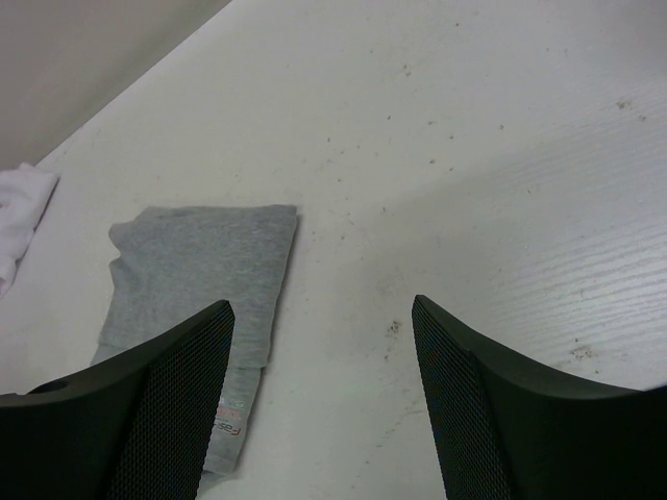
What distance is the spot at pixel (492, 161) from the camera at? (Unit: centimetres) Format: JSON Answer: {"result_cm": 24.2}
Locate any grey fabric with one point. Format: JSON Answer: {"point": [198, 270]}
